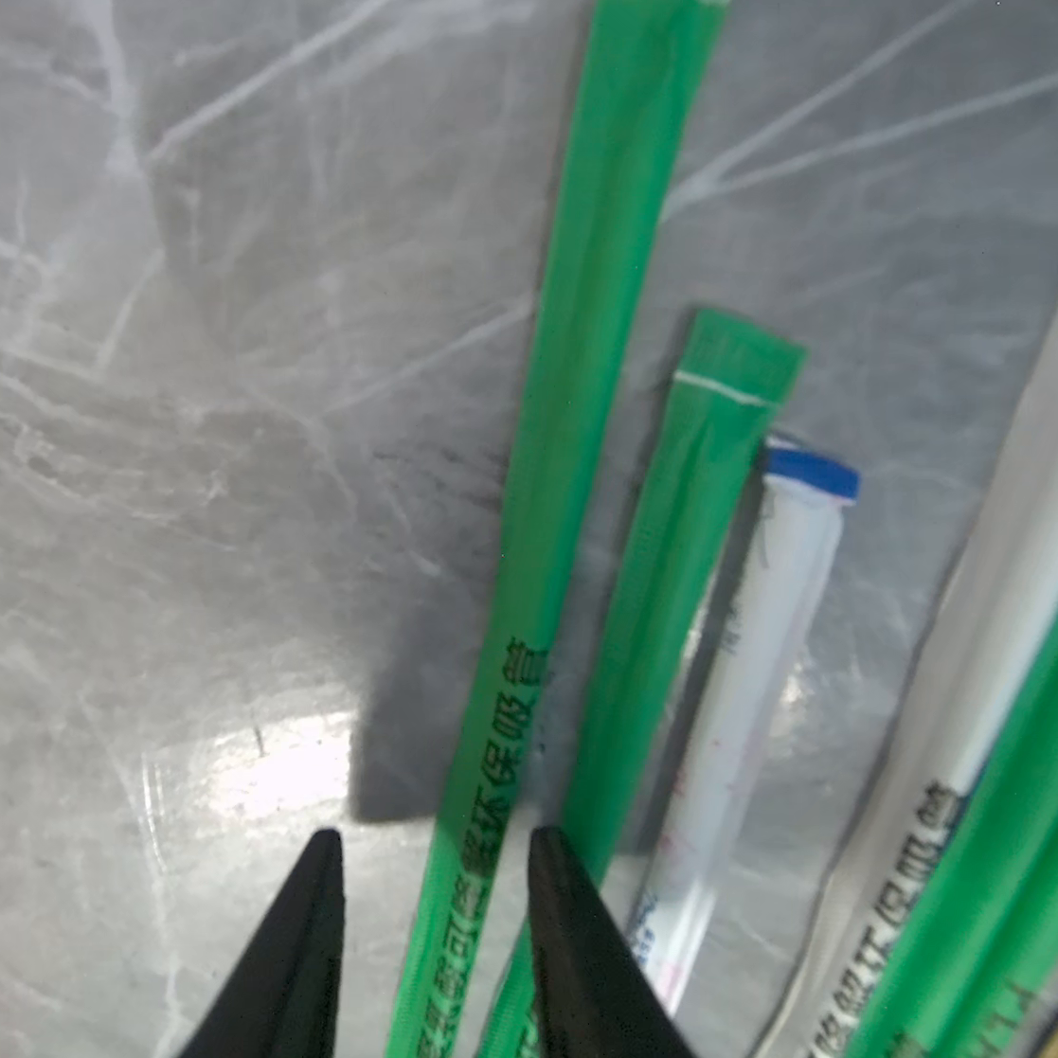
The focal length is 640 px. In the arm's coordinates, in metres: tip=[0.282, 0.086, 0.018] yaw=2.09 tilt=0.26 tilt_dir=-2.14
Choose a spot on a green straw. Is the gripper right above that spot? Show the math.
Green straw: at (660, 3)
Spot straight below the gripper: (445, 850)
Gap right in the picture: about 0.024 m
Gap up in the picture: about 0.106 m
Picture right, in the arm's axes = (cos(yaw), sin(yaw)) = (cos(2.09), sin(2.09)) = (-0.496, 0.868)
Picture up, in the arm's axes = (-sin(yaw), cos(yaw)) = (-0.868, -0.496)
Move = gap right * picture right + gap up * picture up = 0.024 * (-0.496, 0.868) + 0.106 * (-0.868, -0.496) = (-0.104, -0.032) m
Goal = tip + move = (0.282, 0.086) + (-0.104, -0.032) = (0.178, 0.054) m
Distance to move = sqrt((-0.104)^2 + (-0.032)^2) = 0.109 m
Lined up (within 0.02 m)? 0.109 >= 0.02, so no
